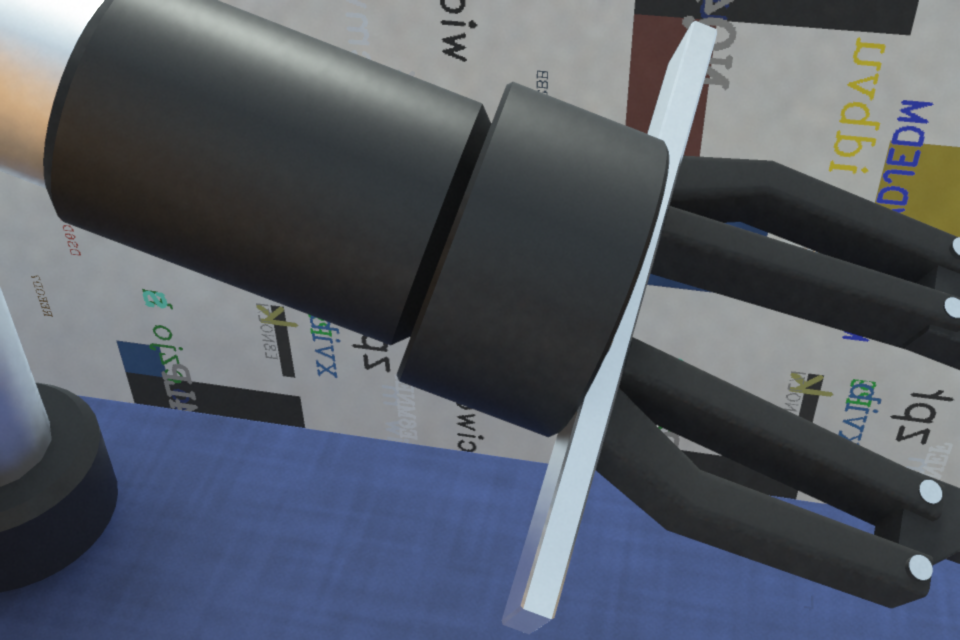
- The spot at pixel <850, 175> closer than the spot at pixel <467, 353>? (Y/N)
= N
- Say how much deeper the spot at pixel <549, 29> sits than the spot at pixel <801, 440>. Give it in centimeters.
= 33
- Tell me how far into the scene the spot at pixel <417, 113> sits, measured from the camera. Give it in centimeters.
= 20
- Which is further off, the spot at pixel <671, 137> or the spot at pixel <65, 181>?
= spot at pixel <671, 137>
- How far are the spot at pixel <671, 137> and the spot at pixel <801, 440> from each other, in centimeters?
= 7
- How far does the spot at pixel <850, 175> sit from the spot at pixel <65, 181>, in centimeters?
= 44
